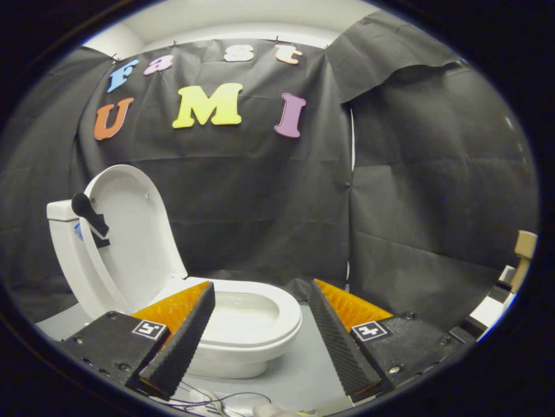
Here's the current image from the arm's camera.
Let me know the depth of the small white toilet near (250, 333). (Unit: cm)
approx. 30.3 cm
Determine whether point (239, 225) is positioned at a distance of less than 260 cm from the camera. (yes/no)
yes
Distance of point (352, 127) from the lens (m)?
approx. 0.905 m
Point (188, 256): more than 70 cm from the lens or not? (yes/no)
yes
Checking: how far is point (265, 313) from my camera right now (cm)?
approx. 48.1 cm
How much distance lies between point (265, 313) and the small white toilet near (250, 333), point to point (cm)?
approx. 19.0 cm
